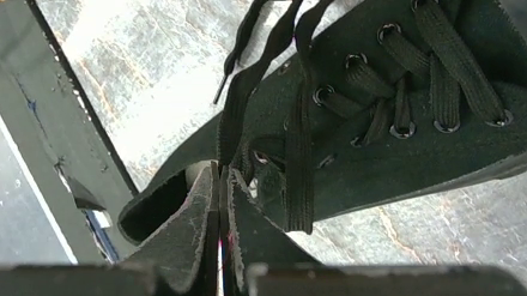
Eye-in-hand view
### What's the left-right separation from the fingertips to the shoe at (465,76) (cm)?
Approximately 8.0 centimetres to the right.

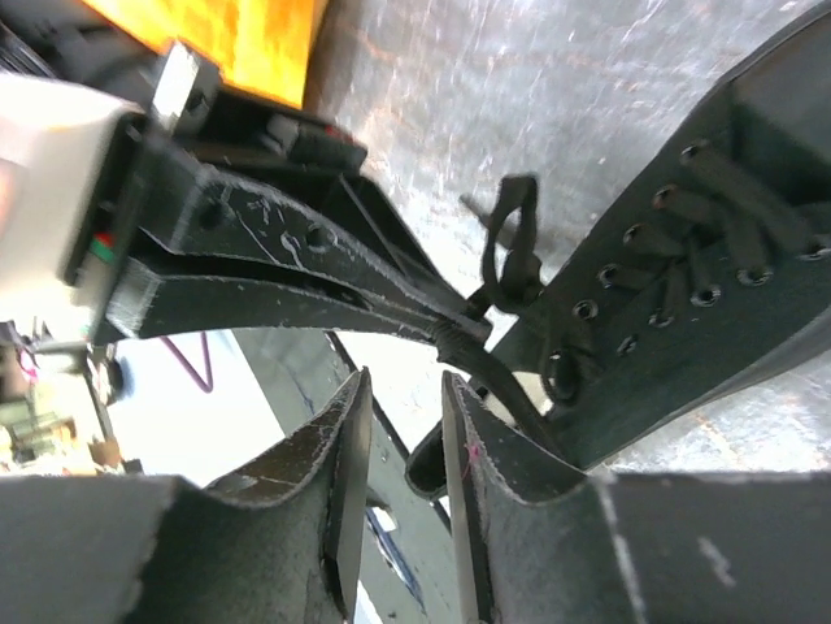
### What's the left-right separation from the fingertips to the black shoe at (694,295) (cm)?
Approximately 10.0 centimetres to the right.

